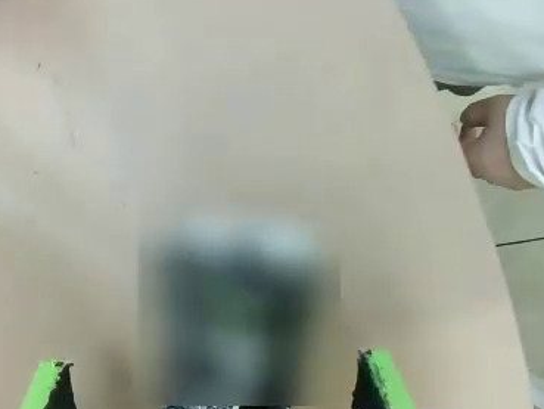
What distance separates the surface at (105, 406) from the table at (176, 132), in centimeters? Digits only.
11.0

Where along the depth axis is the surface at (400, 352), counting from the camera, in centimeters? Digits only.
21.6

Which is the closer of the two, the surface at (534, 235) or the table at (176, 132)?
table at (176, 132)

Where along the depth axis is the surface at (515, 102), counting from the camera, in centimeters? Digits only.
35.2

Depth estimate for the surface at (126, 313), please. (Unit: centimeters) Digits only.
19.2

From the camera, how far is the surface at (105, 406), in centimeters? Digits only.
19.1

